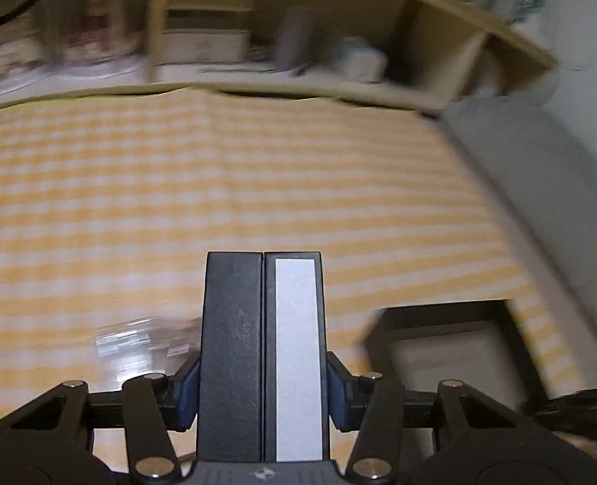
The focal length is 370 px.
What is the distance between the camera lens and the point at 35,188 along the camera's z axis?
37.6 centimetres

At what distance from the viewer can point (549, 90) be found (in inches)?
33.75

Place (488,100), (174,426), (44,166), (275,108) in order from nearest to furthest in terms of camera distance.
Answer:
(174,426)
(44,166)
(275,108)
(488,100)

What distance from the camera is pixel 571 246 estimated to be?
1.868 feet

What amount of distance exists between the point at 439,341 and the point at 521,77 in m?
1.001

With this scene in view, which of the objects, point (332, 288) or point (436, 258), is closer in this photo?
point (332, 288)

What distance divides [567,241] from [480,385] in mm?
410

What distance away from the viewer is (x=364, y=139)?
0.649m

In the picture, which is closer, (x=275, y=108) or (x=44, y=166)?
(x=44, y=166)

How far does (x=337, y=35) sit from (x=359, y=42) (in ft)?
0.200

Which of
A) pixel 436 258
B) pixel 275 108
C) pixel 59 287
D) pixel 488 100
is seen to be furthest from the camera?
pixel 488 100

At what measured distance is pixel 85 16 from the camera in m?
0.504

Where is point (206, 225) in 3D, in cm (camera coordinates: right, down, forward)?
(-10.9, -2.0, 42.4)

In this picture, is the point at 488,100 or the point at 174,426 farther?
the point at 488,100

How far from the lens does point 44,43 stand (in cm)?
49.7

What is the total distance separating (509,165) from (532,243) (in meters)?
0.171

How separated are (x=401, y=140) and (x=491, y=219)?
0.764 ft

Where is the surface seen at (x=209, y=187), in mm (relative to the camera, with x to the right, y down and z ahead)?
(-114, -73, 463)

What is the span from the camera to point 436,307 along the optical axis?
36.9 cm

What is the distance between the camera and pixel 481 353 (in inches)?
16.07

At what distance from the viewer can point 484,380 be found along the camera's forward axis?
1.244 feet

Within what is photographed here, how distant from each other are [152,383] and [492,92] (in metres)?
1.150

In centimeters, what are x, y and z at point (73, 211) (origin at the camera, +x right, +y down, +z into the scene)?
(-26.5, -4.2, 37.5)
